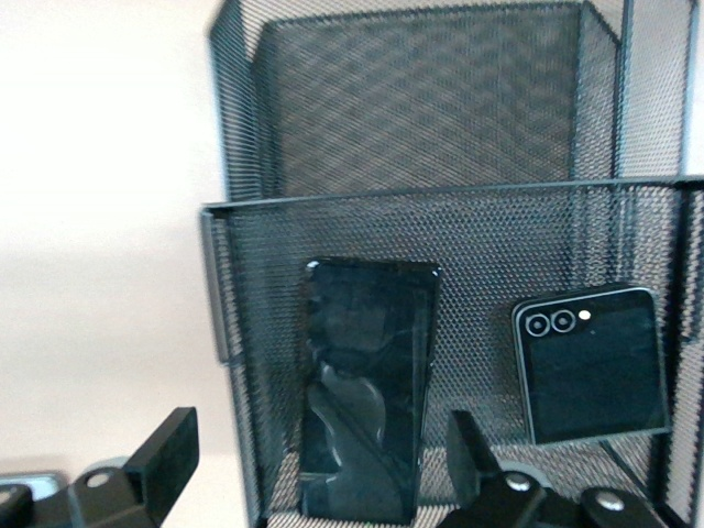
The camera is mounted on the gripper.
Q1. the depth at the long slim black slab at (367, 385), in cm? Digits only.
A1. 23.0

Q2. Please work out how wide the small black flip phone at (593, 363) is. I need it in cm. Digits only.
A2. 7.4

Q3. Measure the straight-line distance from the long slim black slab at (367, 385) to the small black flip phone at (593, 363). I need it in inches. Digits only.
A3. 4.7

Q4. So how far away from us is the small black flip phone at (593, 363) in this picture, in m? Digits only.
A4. 0.223

